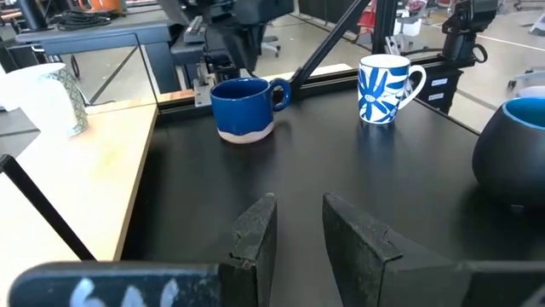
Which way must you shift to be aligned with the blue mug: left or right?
Left.

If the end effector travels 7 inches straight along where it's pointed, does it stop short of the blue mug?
Yes.

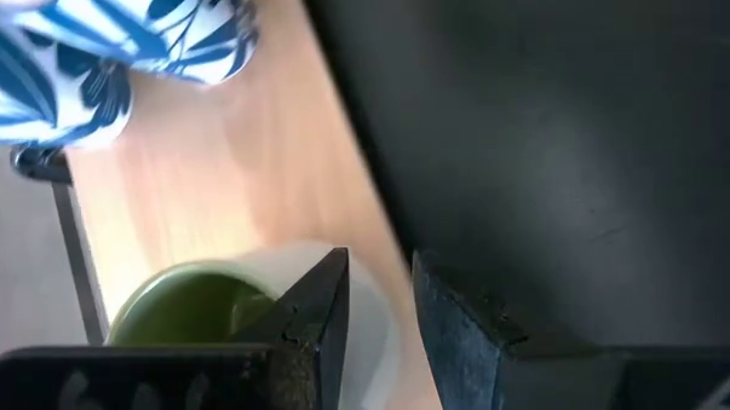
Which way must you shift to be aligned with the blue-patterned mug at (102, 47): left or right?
Left.

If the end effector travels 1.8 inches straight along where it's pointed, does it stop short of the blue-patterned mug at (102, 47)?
Yes.

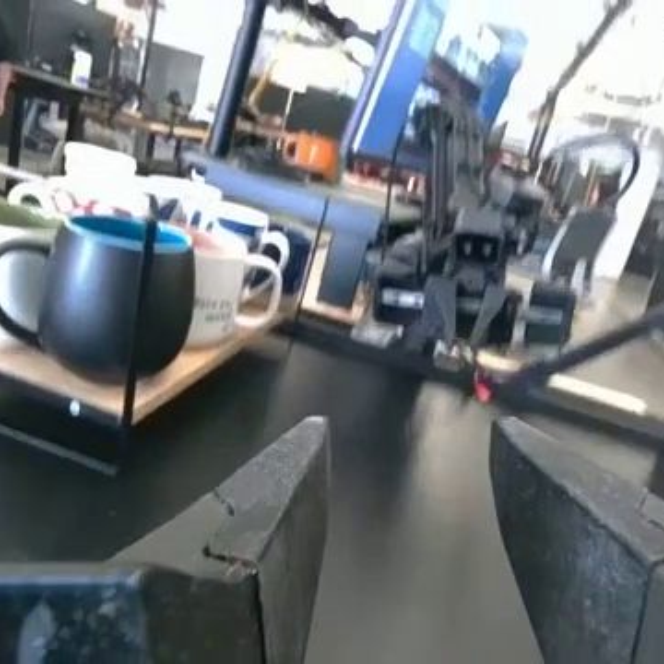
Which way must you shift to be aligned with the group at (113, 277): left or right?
Left.

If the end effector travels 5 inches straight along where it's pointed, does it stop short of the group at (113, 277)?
Yes.

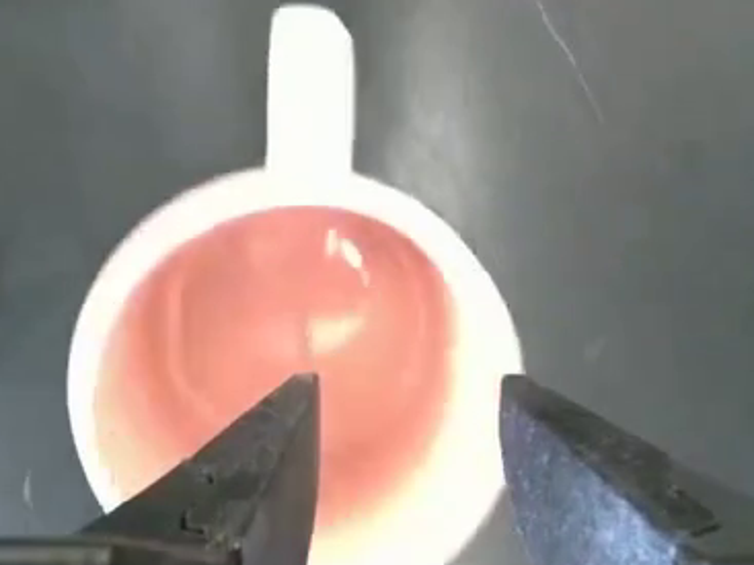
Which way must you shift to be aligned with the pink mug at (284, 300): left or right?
Left.

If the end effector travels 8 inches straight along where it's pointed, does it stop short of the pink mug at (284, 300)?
No.

